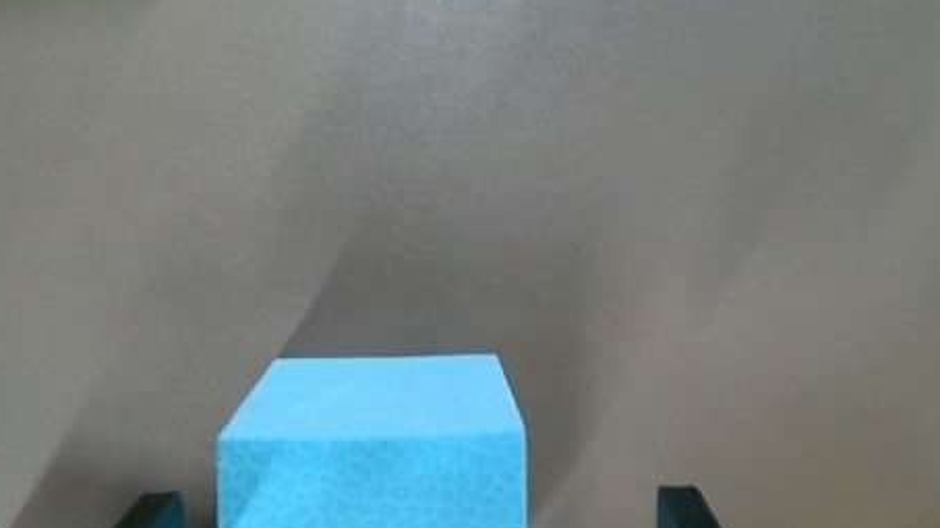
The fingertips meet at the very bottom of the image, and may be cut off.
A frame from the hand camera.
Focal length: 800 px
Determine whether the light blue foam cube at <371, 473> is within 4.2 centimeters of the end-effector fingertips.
yes
